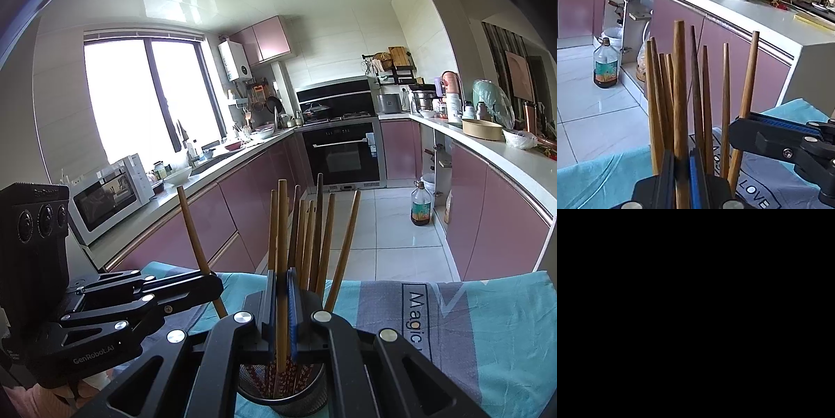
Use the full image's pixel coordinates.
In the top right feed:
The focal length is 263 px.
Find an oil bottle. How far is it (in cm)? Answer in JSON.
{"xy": [605, 67], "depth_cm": 162.0}
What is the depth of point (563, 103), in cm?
146.4
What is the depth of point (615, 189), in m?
0.276
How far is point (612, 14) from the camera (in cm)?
179.8
